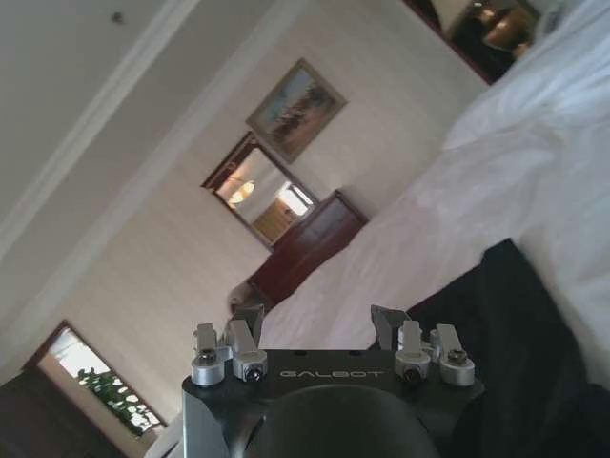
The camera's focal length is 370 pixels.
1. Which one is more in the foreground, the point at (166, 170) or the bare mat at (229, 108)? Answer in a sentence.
I can't tell, because I don't see any bare mat.
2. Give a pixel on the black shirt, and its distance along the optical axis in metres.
(505, 325), 0.28 meters
